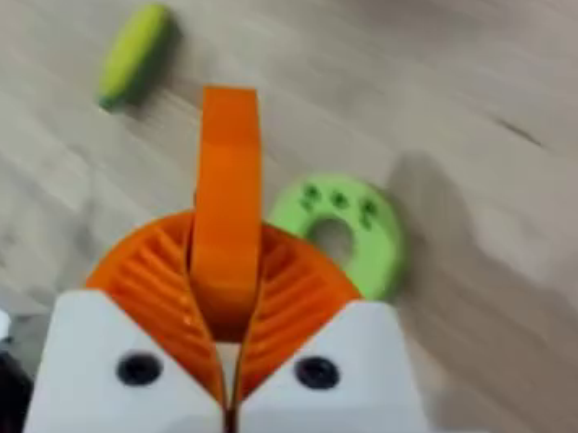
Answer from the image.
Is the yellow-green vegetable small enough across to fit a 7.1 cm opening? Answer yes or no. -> Yes
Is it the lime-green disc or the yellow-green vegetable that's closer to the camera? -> The lime-green disc
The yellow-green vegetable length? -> 8.8 cm
